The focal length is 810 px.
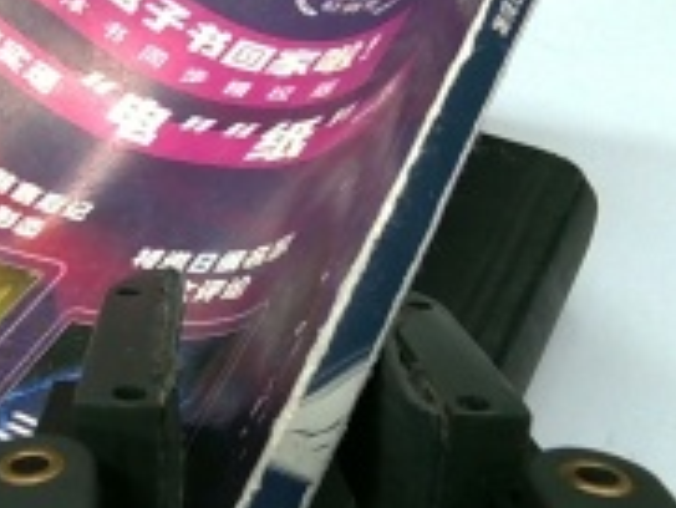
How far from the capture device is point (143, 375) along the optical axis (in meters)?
0.08

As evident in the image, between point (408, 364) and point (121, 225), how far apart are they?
0.291 feet

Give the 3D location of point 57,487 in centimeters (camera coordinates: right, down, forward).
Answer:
(-2.4, 2.0, 6.5)

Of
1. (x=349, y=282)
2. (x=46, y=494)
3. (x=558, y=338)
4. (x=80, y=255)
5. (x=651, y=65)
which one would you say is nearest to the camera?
(x=46, y=494)

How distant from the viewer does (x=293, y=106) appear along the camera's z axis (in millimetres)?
168

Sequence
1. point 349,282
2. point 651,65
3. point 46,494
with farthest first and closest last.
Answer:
point 651,65
point 349,282
point 46,494

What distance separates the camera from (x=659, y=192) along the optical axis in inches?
9.21

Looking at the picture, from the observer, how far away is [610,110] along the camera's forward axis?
259 millimetres

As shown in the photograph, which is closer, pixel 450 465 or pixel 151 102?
pixel 450 465

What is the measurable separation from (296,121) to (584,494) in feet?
0.36

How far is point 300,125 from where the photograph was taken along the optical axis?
16.4 cm

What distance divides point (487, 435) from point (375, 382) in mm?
17

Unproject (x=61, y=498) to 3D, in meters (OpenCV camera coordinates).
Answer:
(-0.023, 0.020, 0.064)

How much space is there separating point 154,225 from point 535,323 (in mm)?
75

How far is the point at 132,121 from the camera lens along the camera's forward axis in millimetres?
168

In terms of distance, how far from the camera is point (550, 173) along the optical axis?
178 millimetres

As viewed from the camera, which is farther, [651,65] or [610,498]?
[651,65]

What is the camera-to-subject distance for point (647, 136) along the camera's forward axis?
25.0cm

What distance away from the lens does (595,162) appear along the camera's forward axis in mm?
241

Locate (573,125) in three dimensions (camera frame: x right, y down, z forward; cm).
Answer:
(6.6, -3.7, 25.2)

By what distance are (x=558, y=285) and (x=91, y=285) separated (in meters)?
0.09

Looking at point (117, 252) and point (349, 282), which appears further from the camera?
point (117, 252)

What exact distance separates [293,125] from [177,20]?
0.04 metres
